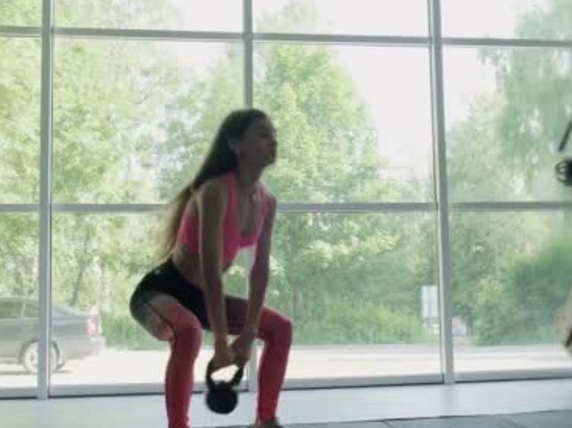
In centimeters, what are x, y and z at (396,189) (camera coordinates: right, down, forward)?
(72, -16, 467)

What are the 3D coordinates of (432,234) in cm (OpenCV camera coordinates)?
(95, 13, 464)

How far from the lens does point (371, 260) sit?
4.61 m

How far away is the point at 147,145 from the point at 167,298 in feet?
8.05

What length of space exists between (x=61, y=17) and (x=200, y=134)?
1.11 metres

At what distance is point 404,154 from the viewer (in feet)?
15.4

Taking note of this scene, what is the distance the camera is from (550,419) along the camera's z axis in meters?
2.87

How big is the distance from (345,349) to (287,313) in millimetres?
424

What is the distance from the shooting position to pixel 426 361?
458 cm

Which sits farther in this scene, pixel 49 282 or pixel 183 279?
pixel 49 282

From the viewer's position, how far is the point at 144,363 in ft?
14.5

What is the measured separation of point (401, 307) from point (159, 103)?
2.01 metres

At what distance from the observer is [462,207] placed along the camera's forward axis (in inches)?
182

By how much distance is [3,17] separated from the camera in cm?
453

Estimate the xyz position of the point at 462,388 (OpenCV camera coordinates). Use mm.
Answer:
(1040, 1030, 4224)

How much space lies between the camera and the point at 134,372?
441 cm

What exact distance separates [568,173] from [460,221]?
85cm

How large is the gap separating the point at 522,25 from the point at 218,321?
3570 millimetres

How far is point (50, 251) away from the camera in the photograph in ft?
14.6

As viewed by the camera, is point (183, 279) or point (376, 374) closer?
point (183, 279)

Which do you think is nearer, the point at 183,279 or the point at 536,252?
the point at 183,279
